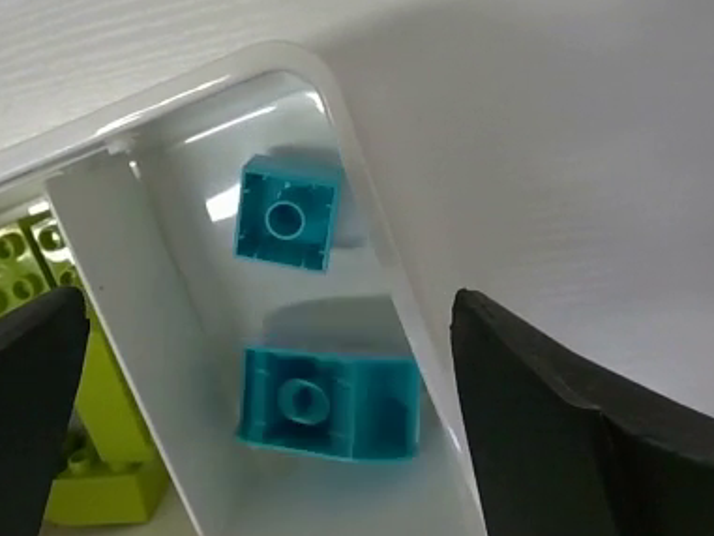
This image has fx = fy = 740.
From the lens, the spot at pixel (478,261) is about 26 cm away.
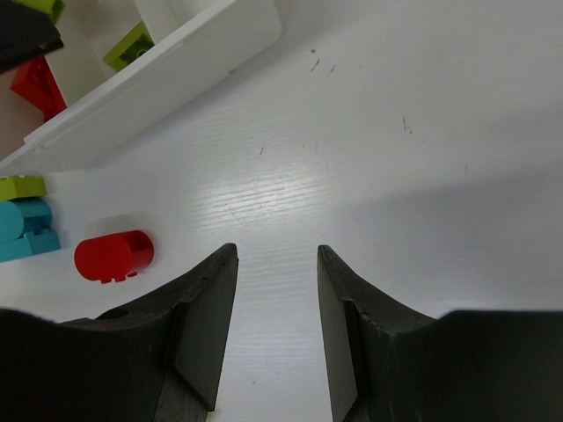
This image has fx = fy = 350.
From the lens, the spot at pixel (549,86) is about 24 cm away.
